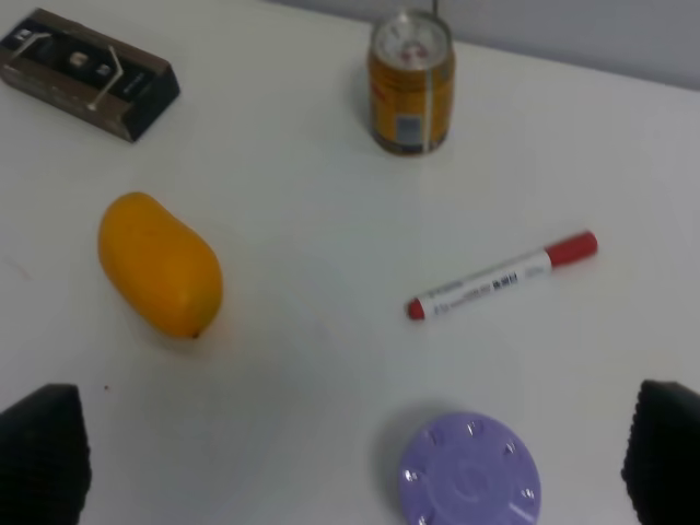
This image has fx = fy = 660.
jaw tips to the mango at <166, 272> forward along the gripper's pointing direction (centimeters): 28.5
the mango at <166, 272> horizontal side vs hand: left
